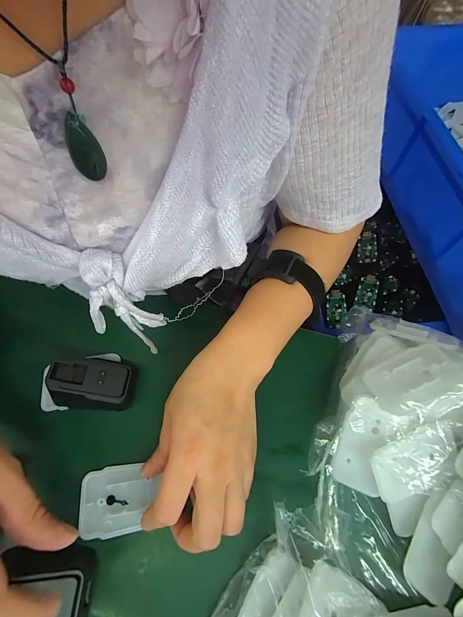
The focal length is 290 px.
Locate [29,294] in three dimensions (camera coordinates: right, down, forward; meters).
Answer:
(-0.218, -0.015, 0.314)

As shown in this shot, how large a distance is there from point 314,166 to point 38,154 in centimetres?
17.2

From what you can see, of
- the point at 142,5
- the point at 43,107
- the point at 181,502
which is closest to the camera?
the point at 142,5

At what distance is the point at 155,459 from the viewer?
0.22 m

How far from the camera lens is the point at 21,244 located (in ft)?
0.56

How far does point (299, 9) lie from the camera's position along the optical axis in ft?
0.43

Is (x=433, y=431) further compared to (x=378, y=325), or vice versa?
(x=378, y=325)

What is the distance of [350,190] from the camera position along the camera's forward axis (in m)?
0.23

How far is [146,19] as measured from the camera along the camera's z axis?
0.386ft

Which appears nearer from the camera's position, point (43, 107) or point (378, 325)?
point (43, 107)

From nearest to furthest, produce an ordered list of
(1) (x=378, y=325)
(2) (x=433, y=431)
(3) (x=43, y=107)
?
(3) (x=43, y=107) → (2) (x=433, y=431) → (1) (x=378, y=325)

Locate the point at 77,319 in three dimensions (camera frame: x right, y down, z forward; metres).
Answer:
(-0.159, 0.012, 0.298)

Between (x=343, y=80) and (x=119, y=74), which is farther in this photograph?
(x=343, y=80)

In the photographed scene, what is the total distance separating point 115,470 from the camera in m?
0.24

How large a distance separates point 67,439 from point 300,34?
31.5 centimetres

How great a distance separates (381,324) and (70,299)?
32.0 cm

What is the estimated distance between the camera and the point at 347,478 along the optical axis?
0.724ft

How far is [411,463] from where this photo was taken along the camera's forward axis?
0.21 metres

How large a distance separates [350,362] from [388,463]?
0.09 m

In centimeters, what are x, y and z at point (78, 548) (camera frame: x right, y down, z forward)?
(-11.1, 17.4, 21.2)

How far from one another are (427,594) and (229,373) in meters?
0.20

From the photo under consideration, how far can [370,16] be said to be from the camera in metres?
0.15

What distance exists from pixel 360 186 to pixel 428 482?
22.3 centimetres
